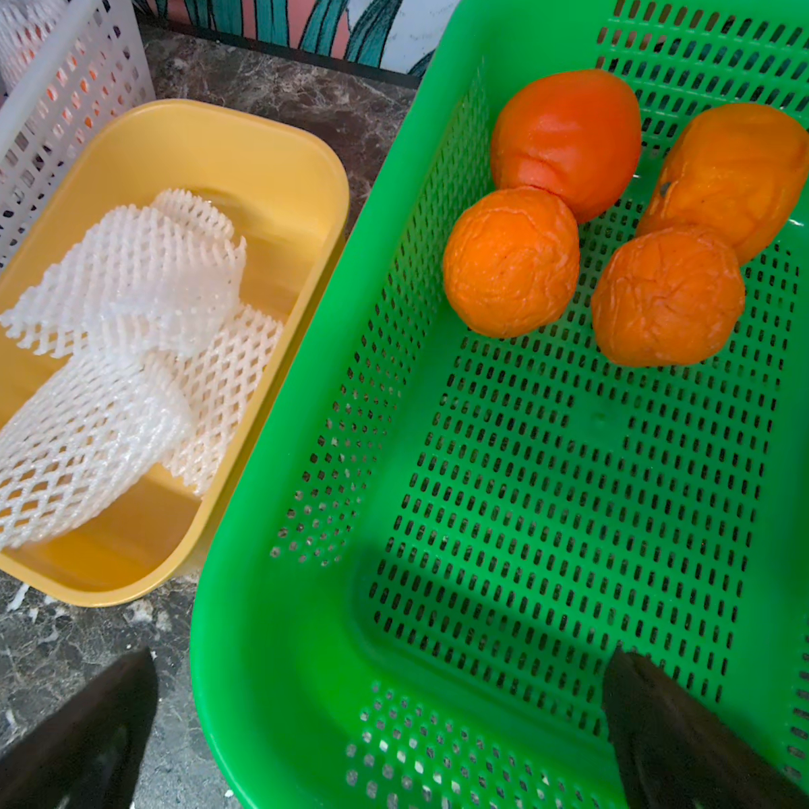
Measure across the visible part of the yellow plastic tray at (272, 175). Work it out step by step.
True size ≈ 24.3 cm
Edge pixels: (19, 579), (226, 109)
Size in the image = √((226 − 19)² + (579 − 109)²) = 514 px
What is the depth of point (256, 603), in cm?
16.0
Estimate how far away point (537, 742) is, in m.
0.21
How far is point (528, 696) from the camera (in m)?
0.22
